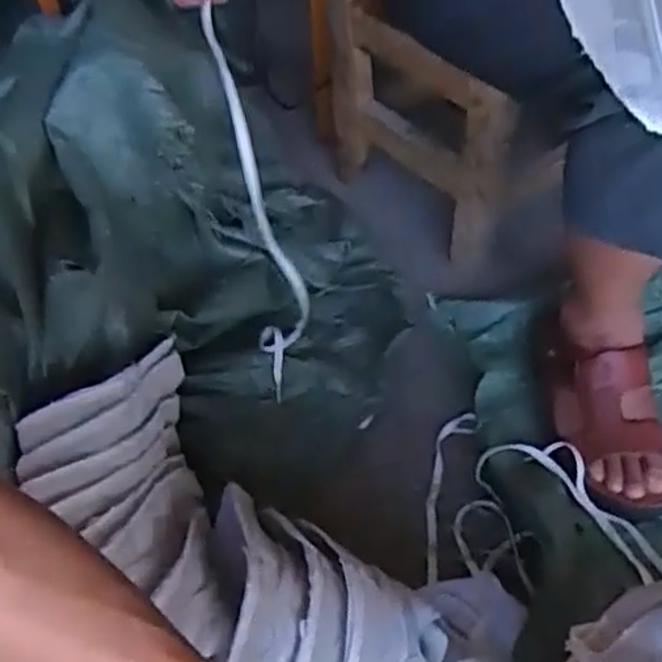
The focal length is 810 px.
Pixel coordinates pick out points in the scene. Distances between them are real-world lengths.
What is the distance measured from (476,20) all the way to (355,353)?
416 millimetres

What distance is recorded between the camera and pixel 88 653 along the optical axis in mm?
286

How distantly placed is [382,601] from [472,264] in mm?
691

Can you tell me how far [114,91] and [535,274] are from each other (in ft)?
2.110

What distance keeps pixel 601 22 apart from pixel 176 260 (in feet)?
2.417

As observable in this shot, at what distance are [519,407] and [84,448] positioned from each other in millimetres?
498

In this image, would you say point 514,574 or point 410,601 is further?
point 514,574

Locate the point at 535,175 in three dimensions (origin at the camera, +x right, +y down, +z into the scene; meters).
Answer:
(0.262, -0.198, 1.064)

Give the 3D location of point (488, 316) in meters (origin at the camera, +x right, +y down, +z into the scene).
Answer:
(0.211, -0.018, 1.100)

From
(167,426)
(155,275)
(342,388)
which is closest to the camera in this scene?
(167,426)

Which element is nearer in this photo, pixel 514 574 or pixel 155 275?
pixel 514 574

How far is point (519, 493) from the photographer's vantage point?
2.798 ft

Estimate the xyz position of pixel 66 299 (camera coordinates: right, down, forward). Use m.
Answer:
(-0.297, -0.034, 0.905)

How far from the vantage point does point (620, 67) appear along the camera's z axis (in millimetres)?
553

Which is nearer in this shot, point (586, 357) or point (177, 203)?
point (586, 357)

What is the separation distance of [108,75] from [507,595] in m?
0.866

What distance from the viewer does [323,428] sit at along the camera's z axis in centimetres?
97.6

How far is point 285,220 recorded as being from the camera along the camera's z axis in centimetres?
129.2

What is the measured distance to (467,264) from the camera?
1.231m

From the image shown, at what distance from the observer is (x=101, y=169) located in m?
1.153

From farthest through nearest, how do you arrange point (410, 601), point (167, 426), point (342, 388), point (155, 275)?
point (155, 275) > point (342, 388) > point (167, 426) > point (410, 601)

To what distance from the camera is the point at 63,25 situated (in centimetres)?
153.6

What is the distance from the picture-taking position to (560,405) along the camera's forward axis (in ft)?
2.936
